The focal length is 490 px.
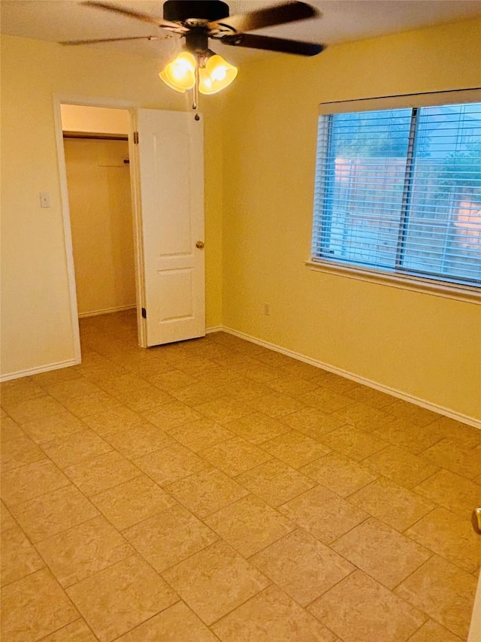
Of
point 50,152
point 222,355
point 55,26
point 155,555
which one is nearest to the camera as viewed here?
point 155,555

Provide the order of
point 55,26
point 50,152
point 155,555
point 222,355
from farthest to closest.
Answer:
point 222,355
point 50,152
point 55,26
point 155,555

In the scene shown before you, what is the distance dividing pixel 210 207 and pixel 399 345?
7.19 ft

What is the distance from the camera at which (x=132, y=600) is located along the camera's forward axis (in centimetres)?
185

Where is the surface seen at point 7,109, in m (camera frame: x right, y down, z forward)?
(-1.59, -1.44, 3.35)

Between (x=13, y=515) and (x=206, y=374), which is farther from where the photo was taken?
(x=206, y=374)

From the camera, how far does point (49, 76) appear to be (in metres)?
3.48

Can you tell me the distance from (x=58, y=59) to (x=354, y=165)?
2232 millimetres

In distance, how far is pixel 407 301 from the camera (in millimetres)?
3328

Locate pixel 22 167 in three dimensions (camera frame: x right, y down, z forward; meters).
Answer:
(-1.54, -1.09, 3.49)

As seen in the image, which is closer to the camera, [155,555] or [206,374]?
[155,555]

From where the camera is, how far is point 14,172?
3465 millimetres

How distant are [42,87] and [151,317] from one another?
193 centimetres

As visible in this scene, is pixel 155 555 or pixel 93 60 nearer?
pixel 155 555

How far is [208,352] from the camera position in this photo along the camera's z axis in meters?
4.39

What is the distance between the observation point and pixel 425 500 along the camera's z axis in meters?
2.44

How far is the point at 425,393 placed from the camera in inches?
132

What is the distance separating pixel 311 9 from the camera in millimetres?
1938

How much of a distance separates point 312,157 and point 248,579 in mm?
2949

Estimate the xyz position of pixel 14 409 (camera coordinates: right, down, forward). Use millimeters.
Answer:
(-1509, 590, 3295)

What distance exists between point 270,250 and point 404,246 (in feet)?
4.18

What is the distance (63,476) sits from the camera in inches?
102

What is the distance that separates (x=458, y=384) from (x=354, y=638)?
1.90 metres
